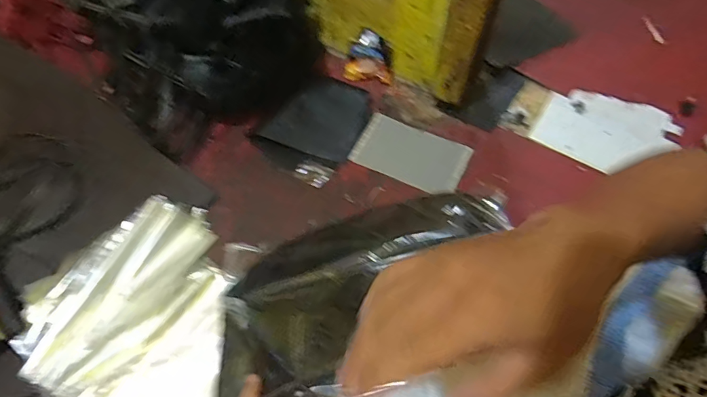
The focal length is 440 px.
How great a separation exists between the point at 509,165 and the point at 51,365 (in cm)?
84.7

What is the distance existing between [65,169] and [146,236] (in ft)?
0.736

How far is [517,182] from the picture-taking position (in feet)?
2.755

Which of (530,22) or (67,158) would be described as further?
(530,22)

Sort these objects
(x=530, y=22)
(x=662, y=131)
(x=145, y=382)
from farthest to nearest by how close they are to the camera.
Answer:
(x=530, y=22)
(x=662, y=131)
(x=145, y=382)

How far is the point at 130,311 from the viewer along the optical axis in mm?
702

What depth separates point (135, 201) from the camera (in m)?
0.808

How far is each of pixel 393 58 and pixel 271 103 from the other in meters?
0.277

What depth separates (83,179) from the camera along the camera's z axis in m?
0.822

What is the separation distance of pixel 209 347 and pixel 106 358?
0.141 m

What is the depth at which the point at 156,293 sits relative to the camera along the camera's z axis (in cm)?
72.0

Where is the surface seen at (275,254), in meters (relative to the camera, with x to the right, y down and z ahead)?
(-0.107, 0.077, 0.603)

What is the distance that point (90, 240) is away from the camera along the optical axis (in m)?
0.777

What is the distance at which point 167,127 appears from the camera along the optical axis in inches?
32.64

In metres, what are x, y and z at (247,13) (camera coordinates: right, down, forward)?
(-0.184, -0.322, 0.757)

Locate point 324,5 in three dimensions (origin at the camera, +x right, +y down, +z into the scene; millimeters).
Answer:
(-62, -413, 934)

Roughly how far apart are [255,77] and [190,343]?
1.612 feet

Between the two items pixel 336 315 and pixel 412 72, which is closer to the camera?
pixel 336 315

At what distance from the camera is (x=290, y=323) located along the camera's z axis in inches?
20.06

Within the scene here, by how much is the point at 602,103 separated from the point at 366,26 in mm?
538

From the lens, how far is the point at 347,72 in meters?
0.980

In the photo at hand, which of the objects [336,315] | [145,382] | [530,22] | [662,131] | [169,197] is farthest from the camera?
[530,22]
